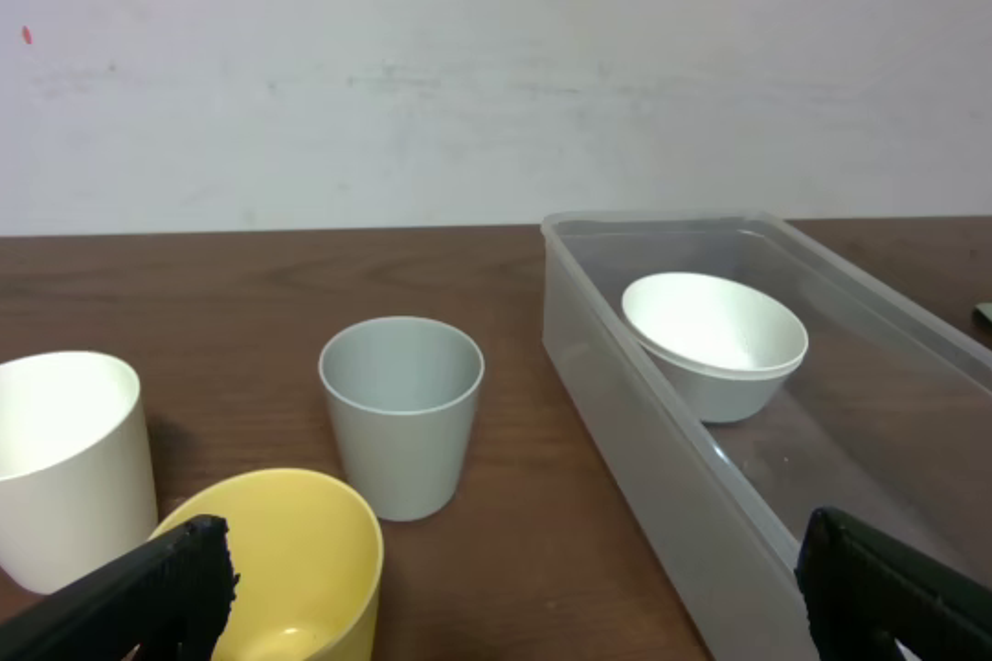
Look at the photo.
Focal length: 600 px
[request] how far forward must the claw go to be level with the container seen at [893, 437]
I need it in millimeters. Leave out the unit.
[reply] 213
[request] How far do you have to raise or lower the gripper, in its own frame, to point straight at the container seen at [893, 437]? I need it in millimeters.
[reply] down 136
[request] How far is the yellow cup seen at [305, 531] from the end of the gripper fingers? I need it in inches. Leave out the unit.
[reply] 6
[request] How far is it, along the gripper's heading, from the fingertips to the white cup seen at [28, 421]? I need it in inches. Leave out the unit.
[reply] 6
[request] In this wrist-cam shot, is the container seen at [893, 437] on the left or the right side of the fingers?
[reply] right
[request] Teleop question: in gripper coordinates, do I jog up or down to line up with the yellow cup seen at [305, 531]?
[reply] down
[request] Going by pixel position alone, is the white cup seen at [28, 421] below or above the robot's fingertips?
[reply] above
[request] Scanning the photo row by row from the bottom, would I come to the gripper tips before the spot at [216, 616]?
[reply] no
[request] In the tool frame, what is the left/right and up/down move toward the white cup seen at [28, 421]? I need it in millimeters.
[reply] left 214; down 81
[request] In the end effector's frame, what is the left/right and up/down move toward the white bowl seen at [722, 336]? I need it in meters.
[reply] right 0.15; down 0.12
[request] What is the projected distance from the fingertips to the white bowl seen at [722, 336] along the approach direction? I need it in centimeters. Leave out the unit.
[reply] 30
